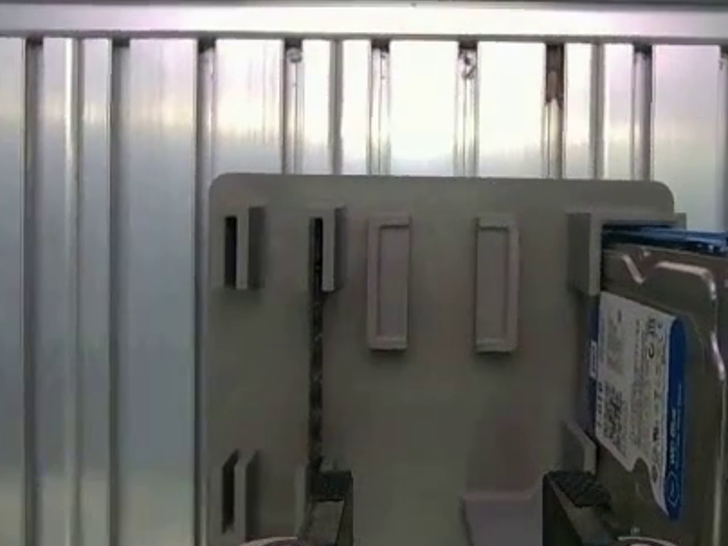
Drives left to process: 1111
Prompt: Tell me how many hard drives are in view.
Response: There is one hard drive in view.

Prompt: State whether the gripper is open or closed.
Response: The gripper is open.

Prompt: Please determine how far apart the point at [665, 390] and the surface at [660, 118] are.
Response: 153 mm

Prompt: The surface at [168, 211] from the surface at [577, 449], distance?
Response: 209 mm

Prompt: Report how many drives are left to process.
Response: There are 1111 drives left to process.

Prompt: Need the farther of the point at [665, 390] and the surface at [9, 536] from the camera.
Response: The surface at [9, 536]

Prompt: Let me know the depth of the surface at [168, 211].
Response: 333 mm

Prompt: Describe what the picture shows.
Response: A grey plastic fixture with slots and raised frames sits against a ribbed metal surface, with a hard drive on its right side and two dark gripper fingertips at the bottom.

